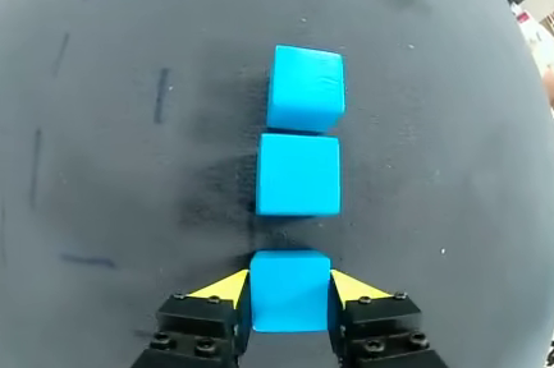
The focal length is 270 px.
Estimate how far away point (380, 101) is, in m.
0.15
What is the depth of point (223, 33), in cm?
13.7
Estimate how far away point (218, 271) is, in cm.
11.6
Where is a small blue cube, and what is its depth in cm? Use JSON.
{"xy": [306, 96], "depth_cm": 10.6}
